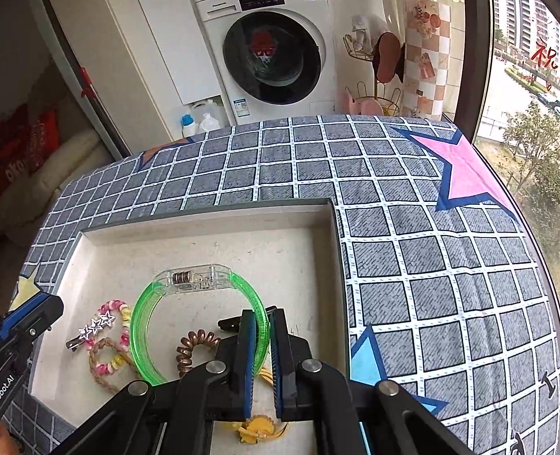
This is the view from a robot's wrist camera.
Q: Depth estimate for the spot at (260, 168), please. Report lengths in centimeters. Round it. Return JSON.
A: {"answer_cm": 29}
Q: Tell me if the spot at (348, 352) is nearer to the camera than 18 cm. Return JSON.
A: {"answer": true}
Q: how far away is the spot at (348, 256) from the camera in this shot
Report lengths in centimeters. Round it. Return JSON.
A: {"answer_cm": 20}
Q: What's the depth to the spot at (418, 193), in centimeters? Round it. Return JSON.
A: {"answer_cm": 23}
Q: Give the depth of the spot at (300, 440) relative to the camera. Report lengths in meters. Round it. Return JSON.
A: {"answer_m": 0.12}
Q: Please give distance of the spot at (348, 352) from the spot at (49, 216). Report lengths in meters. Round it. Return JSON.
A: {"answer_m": 0.55}
